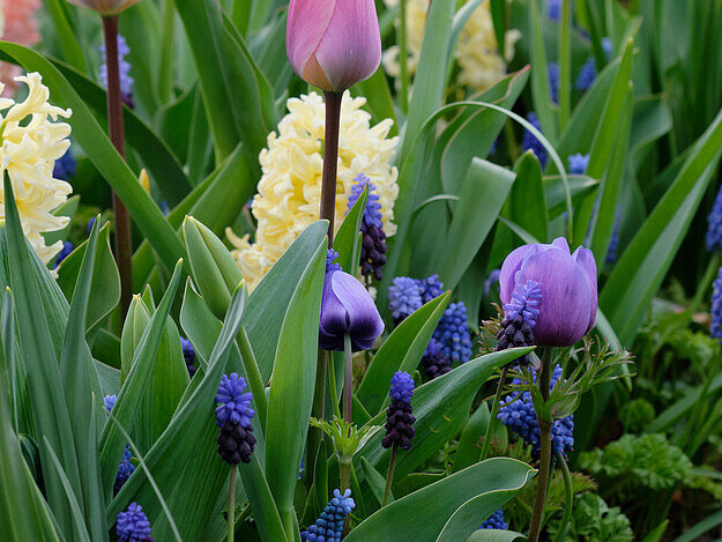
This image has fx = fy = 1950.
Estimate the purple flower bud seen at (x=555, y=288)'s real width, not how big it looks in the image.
33 mm
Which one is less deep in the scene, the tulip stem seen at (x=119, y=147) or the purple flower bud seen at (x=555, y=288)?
The purple flower bud
